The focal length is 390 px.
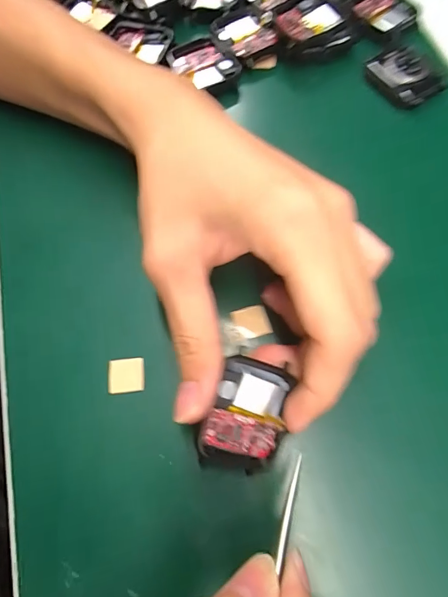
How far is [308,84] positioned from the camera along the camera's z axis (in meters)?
0.263

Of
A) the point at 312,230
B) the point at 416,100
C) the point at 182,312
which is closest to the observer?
the point at 312,230

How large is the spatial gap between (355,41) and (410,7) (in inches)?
1.98

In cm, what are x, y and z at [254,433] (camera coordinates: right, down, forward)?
(1.3, 5.7, 16.6)

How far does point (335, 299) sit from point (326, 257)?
1.5 centimetres

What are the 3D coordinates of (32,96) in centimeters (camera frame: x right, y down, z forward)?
(-11.0, -11.6, 22.1)

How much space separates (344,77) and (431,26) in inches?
2.84

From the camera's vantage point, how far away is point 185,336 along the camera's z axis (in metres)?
0.156

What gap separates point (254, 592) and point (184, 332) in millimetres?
87

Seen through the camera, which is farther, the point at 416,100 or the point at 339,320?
the point at 416,100

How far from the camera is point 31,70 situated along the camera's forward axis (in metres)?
0.197

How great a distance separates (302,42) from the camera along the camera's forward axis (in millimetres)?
242

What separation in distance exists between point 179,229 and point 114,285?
6.6 centimetres

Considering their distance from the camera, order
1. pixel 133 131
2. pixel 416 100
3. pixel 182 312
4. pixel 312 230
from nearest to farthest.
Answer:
pixel 312 230
pixel 182 312
pixel 133 131
pixel 416 100

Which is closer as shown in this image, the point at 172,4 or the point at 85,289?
the point at 85,289

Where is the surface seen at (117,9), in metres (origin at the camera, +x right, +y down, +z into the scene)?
(-0.074, -0.200, 0.265)

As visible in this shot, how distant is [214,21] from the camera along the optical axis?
0.261m

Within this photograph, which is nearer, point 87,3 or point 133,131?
point 133,131

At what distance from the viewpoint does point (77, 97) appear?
0.633 feet

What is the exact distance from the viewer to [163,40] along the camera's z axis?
0.851 ft

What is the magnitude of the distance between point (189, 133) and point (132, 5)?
0.163m

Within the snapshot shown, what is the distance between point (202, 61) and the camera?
0.251 meters

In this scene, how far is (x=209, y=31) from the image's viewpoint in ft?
0.838
